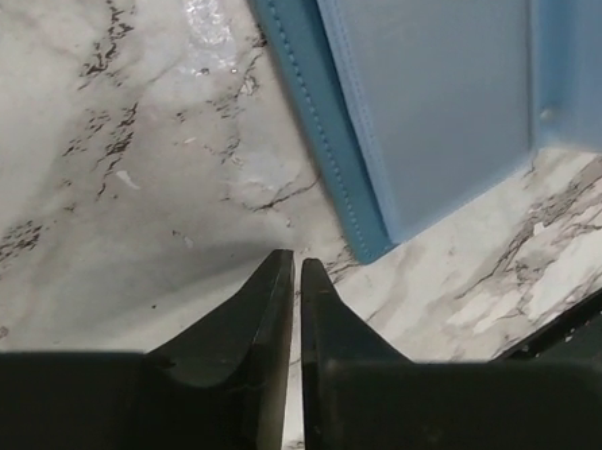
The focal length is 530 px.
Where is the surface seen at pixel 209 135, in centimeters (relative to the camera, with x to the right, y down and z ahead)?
(-2.2, -2.2, 12.8)

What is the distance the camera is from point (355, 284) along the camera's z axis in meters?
0.182

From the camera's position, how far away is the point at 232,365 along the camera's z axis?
7.4 centimetres

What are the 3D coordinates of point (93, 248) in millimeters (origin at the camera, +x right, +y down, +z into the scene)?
(-51, 6, 131)

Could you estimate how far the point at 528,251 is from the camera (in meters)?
0.220

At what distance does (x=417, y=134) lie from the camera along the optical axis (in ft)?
0.487

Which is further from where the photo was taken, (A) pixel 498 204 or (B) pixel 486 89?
(A) pixel 498 204

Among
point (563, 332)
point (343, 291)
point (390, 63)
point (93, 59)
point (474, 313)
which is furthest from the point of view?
point (563, 332)

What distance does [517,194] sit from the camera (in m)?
0.196

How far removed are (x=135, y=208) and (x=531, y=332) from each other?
0.688ft

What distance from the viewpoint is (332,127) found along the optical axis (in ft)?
0.451

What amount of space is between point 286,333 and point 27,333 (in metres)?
0.068

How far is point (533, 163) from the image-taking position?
0.190m

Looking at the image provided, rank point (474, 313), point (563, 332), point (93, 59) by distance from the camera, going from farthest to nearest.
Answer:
1. point (563, 332)
2. point (474, 313)
3. point (93, 59)

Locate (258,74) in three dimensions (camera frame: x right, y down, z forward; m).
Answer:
(-0.010, -0.036, 0.125)

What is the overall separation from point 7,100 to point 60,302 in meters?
0.053

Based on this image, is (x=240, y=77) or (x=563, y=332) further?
(x=563, y=332)

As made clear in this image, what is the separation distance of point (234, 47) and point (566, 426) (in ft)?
0.352

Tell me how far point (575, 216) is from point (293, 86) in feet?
0.509

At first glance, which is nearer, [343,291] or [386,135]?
[386,135]

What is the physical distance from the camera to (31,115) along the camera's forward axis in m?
0.108

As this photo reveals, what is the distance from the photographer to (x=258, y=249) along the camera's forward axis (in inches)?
6.07

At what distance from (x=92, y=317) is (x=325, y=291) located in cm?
6.8
